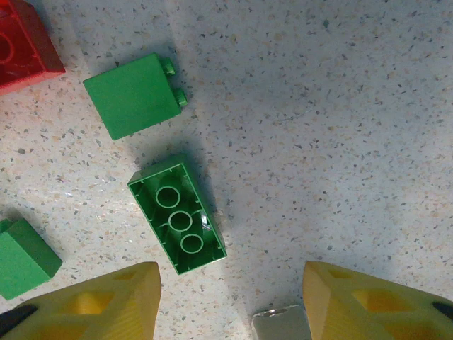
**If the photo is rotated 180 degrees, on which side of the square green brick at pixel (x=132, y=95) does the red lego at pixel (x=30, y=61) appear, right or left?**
right

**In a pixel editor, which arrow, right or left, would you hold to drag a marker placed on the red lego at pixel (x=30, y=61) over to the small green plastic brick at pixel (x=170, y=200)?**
right

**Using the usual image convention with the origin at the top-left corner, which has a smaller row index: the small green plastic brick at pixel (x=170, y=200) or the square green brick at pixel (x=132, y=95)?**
the square green brick

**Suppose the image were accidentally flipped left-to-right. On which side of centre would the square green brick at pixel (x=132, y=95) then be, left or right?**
right

